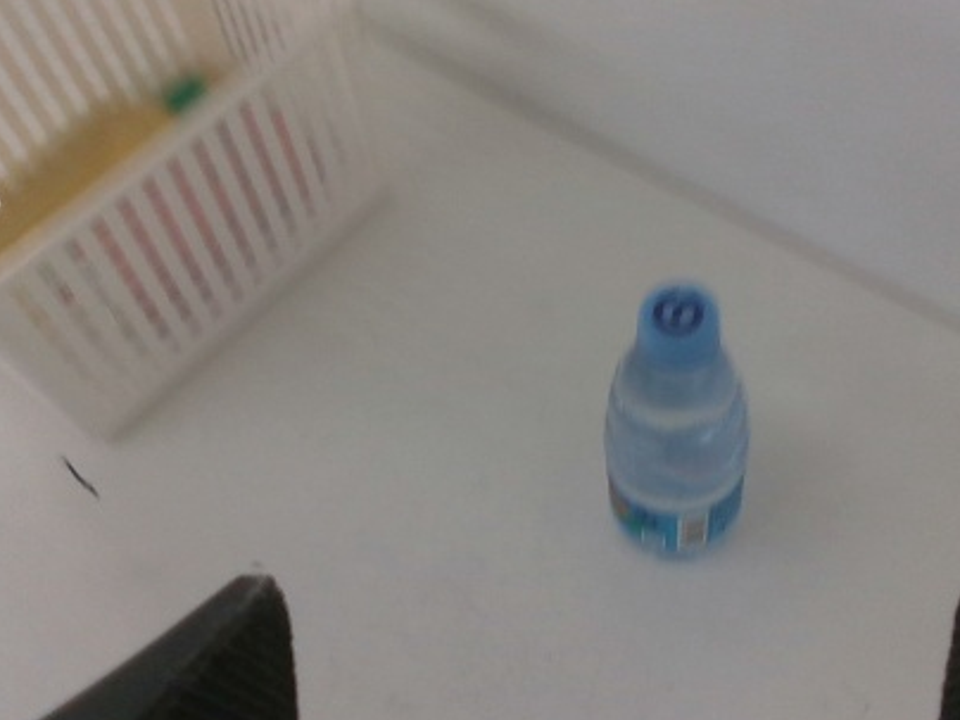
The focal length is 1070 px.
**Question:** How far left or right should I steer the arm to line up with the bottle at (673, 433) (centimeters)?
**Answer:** right 3.7

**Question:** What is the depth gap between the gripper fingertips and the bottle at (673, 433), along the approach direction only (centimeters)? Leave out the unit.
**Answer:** 28.7

